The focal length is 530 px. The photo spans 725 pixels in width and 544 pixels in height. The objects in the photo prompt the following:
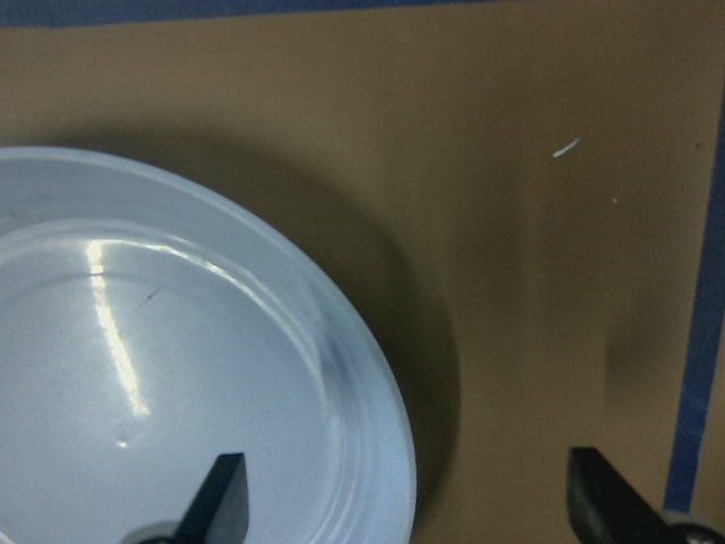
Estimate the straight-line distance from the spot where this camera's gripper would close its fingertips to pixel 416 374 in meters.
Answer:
0.028

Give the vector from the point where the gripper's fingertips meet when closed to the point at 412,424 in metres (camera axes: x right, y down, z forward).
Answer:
(0.005, -0.006, 0.018)

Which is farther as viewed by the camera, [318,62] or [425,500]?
[425,500]

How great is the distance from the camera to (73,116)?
0.506 feet

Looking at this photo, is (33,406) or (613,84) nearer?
(613,84)

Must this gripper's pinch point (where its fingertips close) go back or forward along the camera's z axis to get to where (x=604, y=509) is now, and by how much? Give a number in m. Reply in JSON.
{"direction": "back", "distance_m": 0.037}

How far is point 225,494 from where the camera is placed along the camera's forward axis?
12.3cm

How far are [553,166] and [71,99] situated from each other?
0.141 m

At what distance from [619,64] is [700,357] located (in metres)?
0.095

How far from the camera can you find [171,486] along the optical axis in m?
0.185

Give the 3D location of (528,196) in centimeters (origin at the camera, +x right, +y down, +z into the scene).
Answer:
(4.8, -2.2, 15.6)

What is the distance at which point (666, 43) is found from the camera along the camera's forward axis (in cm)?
14.3

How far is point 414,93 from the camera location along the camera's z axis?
14.9 centimetres

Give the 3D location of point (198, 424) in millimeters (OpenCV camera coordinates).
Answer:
(-56, 51, 178)

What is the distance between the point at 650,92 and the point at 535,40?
0.036 m

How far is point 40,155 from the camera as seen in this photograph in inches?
5.59

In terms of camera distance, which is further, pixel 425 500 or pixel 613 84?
pixel 425 500

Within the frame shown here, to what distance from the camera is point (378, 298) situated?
0.546ft

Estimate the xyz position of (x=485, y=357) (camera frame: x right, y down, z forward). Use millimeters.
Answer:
(39, 28, 171)

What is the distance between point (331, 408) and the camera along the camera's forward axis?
0.571 ft

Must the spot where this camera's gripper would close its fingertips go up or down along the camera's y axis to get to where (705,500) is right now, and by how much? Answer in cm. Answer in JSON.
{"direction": "down", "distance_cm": 2.2}

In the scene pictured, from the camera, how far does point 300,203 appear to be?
159mm

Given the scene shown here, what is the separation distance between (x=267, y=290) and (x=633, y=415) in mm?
127

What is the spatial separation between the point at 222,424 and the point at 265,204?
76 millimetres

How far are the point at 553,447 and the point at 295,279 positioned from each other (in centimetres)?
10.4
